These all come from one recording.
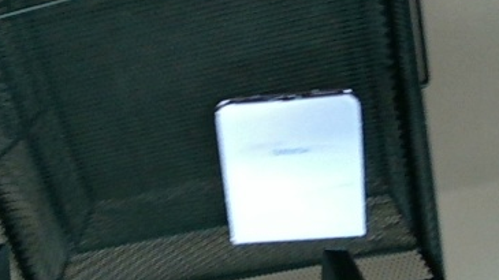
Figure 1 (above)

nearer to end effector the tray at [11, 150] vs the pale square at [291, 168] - the pale square
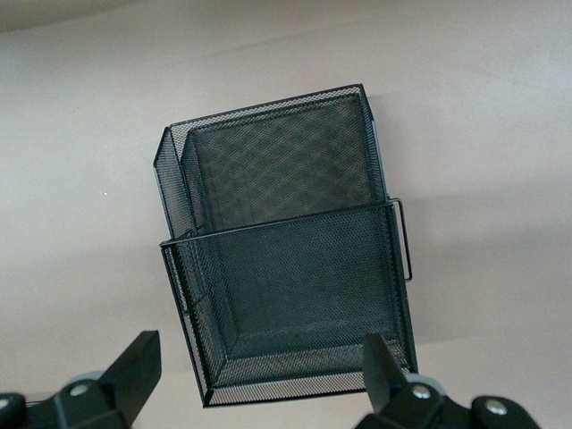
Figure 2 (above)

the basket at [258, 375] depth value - 42.5cm
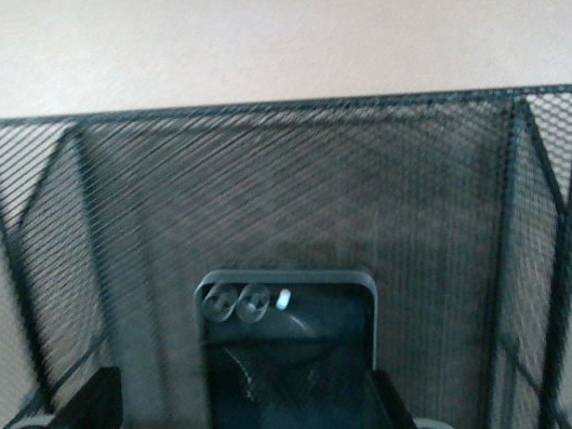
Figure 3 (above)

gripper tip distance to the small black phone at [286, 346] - 7.0cm
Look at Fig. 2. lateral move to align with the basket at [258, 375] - 2.3cm left
